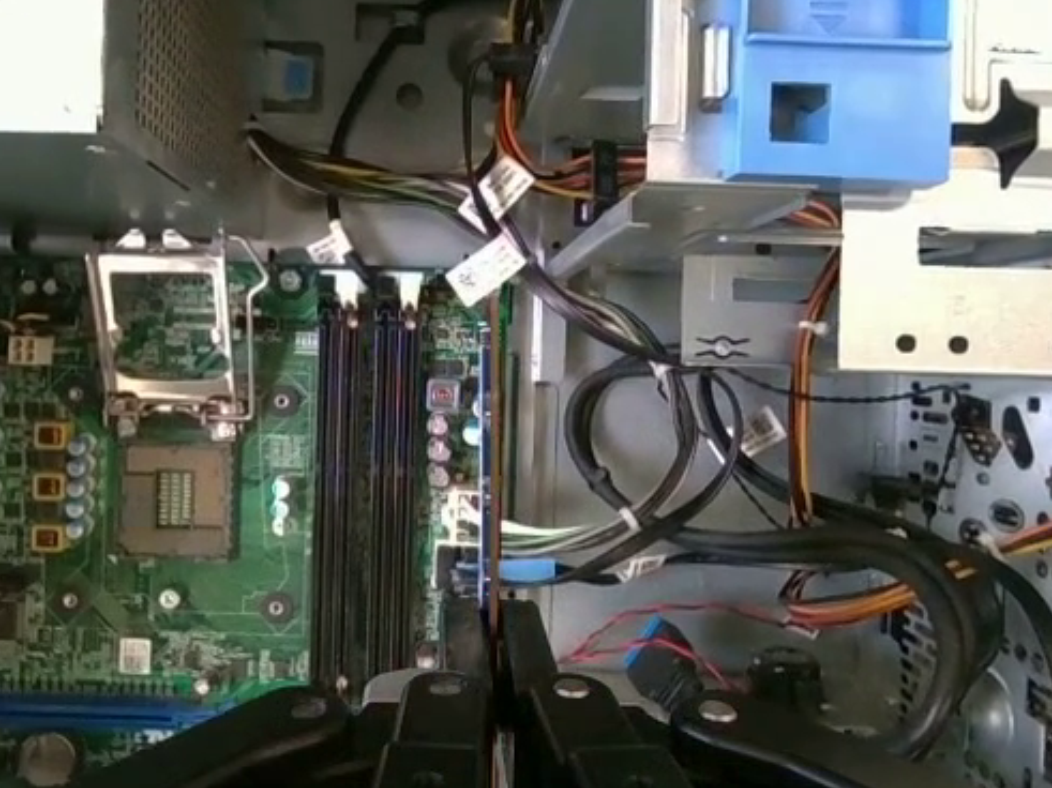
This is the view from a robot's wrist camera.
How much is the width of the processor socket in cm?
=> 3.9 cm
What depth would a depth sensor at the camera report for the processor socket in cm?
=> 30.7 cm
